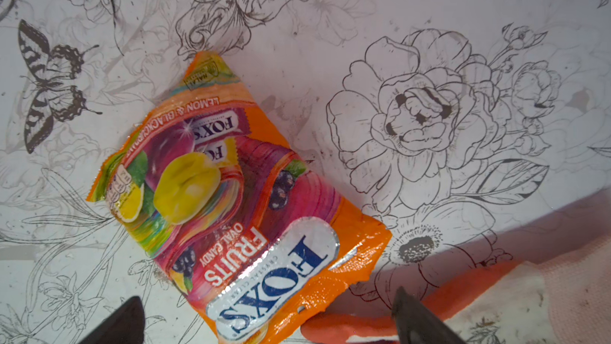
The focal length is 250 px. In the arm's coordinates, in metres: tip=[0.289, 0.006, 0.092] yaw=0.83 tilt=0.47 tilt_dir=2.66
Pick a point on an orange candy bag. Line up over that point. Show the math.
Orange candy bag: pixel (258, 241)
Spot straight below the gripper: (276, 263)
Gap right in the image ≈ -0.009 m
Gap up in the image ≈ 0.012 m
Image right, in the arm's axes = (cos(yaw), sin(yaw)) = (cos(0.83), sin(0.83)) = (0.675, 0.738)
Image up, in the arm's axes = (-sin(yaw), cos(yaw)) = (-0.738, 0.675)
Move = gap right × image right + gap up × image up = -0.009 × (0.675, 0.738) + 0.012 × (-0.738, 0.675) = (-0.015, 0.001) m
Target = tip + move = (0.289, 0.006) + (-0.015, 0.001) = (0.274, 0.007) m
Distance to move = √((-0.015)² + 0.001²) = 0.015 m
Lined up already (within 0.02 m)? 0.015 < 0.02, so yes
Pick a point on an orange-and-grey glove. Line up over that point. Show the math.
Orange-and-grey glove: pixel (547, 319)
Spot straight below the gripper: (276, 263)
Gap right in the image ≈ 0.149 m
Gap up in the image ≈ -0.030 m
Image right, in the arm's axes = (cos(yaw), sin(yaw)) = (cos(0.83), sin(0.83)) = (0.675, 0.738)
Image up, in the arm's axes = (-sin(yaw), cos(yaw)) = (-0.738, 0.675)
Move = gap right × image right + gap up × image up = 0.149 × (0.675, 0.738) + (-0.030) × (-0.738, 0.675) = (0.123, 0.090) m
Target = tip + move = (0.289, 0.006) + (0.123, 0.090) = (0.412, 0.096) m
Distance to move = √(0.123² + 0.090²) = 0.152 m
Lined up already (within 0.02 m)? 0.152 ≥ 0.02, so no
